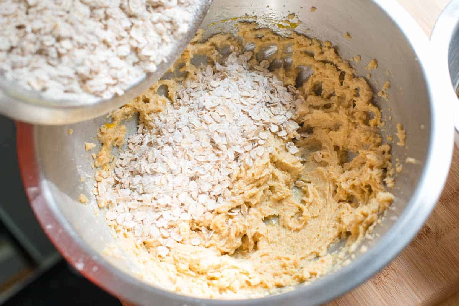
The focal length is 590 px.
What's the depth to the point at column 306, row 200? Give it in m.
approx. 0.377 m
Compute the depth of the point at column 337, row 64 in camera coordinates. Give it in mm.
approx. 383 mm
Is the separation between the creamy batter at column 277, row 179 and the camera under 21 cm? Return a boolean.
false
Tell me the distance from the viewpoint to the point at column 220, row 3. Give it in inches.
approx. 15.1 in
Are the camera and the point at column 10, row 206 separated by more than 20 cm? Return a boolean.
true
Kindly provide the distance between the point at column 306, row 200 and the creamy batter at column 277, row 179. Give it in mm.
approx. 24 mm
